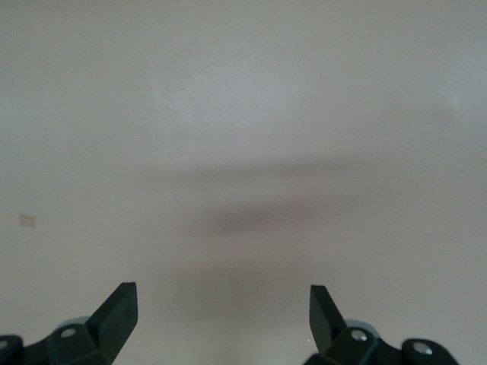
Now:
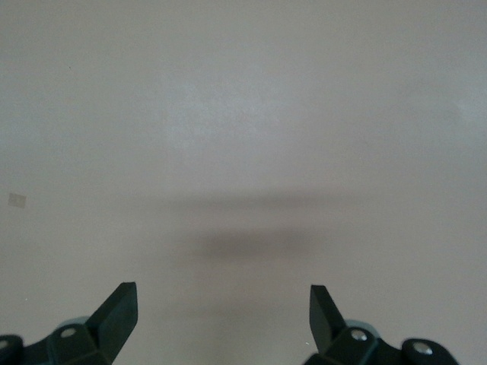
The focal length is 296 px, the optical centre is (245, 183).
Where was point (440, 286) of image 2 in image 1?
[436, 282]
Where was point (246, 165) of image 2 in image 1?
[241, 176]
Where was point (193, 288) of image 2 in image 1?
[198, 294]
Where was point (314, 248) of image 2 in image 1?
[312, 252]
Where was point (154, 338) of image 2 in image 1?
[165, 340]
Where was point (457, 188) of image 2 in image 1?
[452, 187]
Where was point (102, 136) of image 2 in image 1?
[101, 156]
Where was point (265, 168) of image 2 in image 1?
[261, 178]
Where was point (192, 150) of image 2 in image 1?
[188, 165]
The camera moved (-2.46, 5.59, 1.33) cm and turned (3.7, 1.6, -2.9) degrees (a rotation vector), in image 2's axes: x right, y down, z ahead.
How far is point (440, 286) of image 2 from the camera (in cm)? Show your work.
Match in image 1: (436, 282)
Lens distortion: small
Corrected for the turn = (436, 282) rotated by (-3.7, -1.6, 2.9) degrees = (423, 311)
Parallax in y = 311 - 286 = 25 px
Pixels from centre = 311 - 183 = 128 px
Depth = (focal length * move down - pixels from centre * move ahead) / parallax = (296 * 5.59 - 128 * 1.33) / 25 = (1654.64 - 170.24) / 25 = 1484.4 / 25 = 59.4 cm
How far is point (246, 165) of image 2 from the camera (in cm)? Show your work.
Match in image 1: (241, 176)
Lens distortion: small
Corrected for the turn = (241, 176) rotated by (-3.7, -1.6, 2.9) degrees = (233, 195)
Parallax in y = 195 - 165 = 30 px
Pixels from centre = 195 - 183 = 12 px
Depth = (focal length * move down - pixels from centre * move ahead) / parallax = (296 * 5.59 - 12 * 1.33) / 30 = (1654.64 - 15.96) / 30 = 1638.68 / 30 = 54.6 cm
